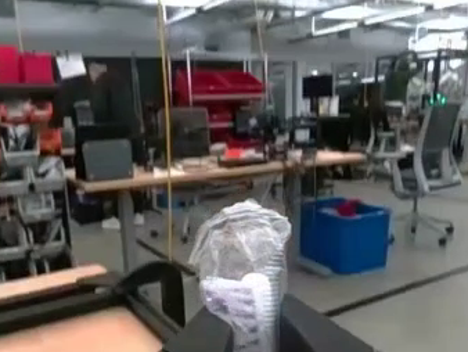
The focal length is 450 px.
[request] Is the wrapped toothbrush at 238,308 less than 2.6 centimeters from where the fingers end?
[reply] Yes
